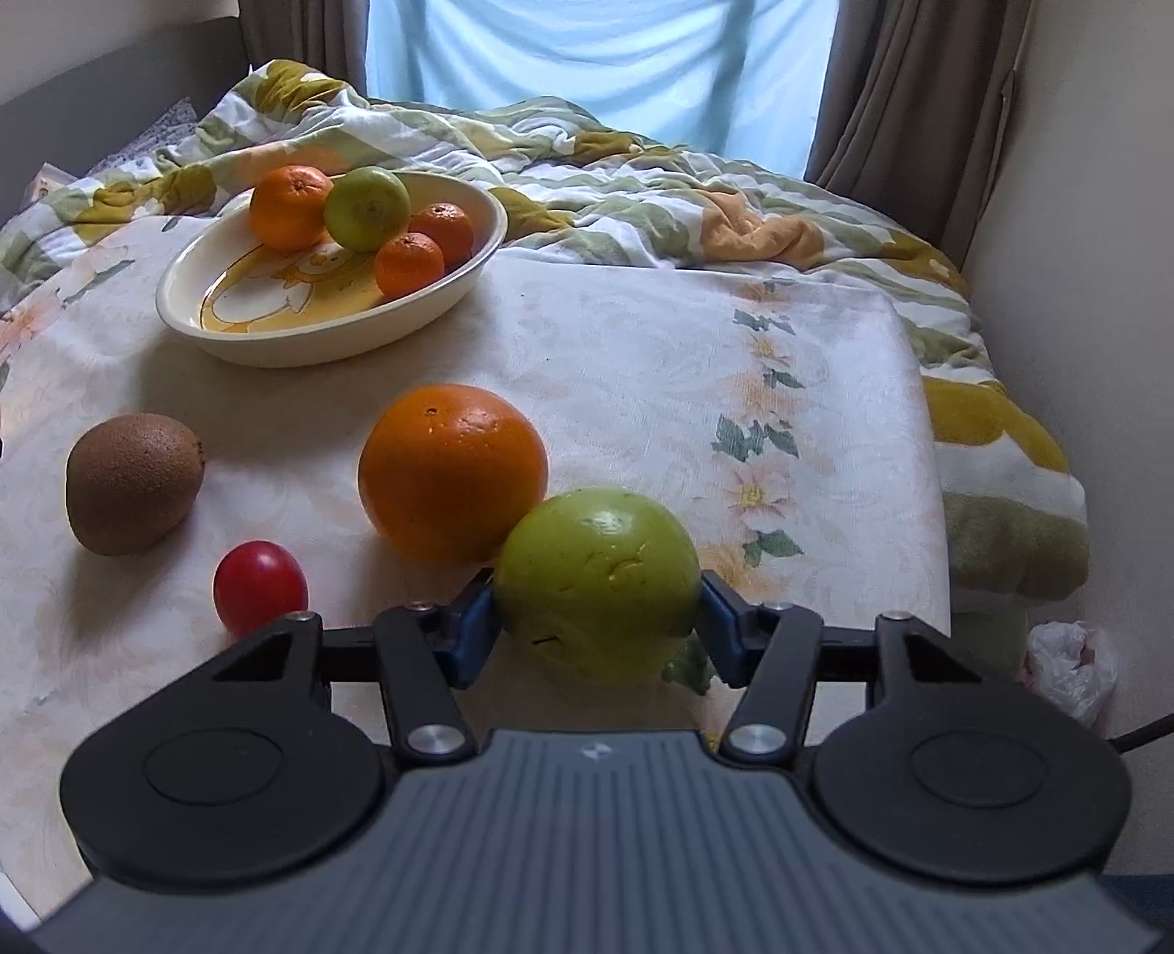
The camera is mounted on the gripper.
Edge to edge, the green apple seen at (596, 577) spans 0.046 m.
